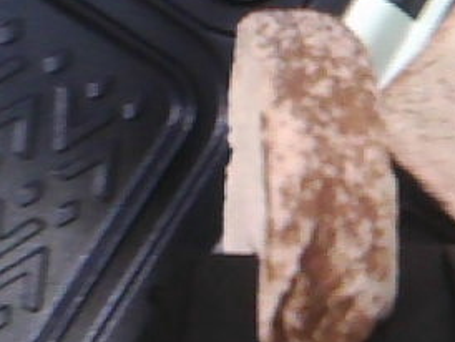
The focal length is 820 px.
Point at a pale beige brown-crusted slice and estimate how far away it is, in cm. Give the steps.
Position in the image: (311, 200)
Endpoints: (259, 258), (396, 258)
Apparent size = 396 − 259 = 137 px
Physical size ≈ 1.5 cm
Distance from the camera = focal length × physical size / apparent size = 820 × 1.5 / 137 = 9.0 cm
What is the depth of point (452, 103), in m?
0.193
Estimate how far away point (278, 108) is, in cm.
9.2
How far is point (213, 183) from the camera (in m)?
0.232
